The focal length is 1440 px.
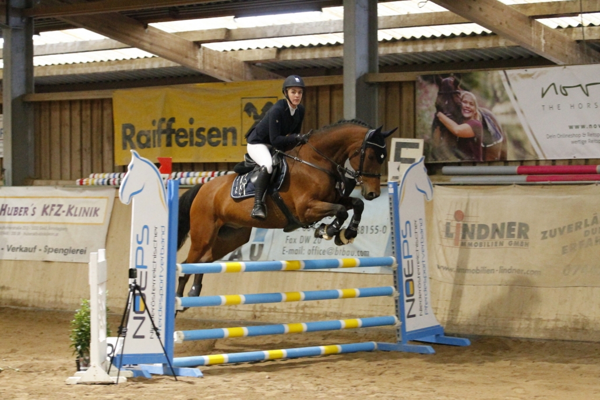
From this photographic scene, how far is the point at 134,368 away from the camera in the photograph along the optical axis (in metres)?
9.93

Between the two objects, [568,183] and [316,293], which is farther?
[568,183]

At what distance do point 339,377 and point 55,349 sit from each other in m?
3.65

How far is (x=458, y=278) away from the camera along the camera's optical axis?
1357 centimetres

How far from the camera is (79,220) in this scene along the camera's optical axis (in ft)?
58.4

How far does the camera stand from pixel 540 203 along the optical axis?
43.3 feet

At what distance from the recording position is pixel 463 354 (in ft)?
38.3

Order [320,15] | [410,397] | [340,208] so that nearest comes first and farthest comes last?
[410,397], [340,208], [320,15]

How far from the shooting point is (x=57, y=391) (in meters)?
8.80

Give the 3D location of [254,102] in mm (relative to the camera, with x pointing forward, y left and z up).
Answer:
(19047, 596, 1284)

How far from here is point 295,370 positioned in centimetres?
1053

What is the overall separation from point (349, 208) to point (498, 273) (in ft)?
7.22

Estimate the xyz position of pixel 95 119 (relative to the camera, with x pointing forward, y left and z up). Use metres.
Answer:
(22.08, 3.12, 1.24)

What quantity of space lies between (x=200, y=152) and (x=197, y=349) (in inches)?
307

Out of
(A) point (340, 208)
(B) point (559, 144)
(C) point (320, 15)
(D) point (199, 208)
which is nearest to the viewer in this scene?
(A) point (340, 208)

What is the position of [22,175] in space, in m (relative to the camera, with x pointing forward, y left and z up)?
(21.70, 4.18, 0.37)

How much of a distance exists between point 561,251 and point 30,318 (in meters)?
6.78

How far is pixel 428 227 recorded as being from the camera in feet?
46.9

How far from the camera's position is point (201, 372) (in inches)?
396

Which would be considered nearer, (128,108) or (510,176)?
(510,176)

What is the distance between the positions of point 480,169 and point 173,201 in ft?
22.7

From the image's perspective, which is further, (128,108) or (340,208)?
(128,108)

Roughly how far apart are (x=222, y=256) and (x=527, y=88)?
14.8ft
